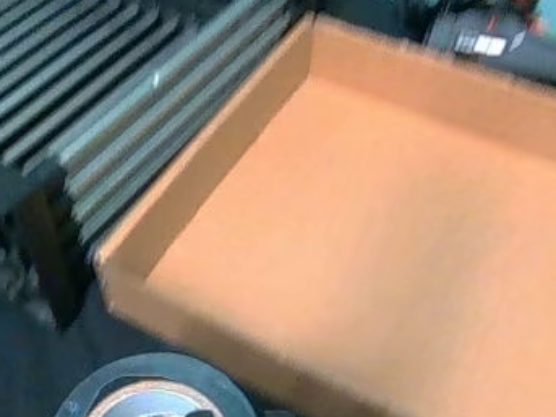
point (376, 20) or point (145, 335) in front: Point (145, 335).
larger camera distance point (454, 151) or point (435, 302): Point (454, 151).
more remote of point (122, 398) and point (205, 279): Point (205, 279).
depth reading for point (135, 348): 10.6 inches.
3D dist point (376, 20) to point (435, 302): 9.0 inches.
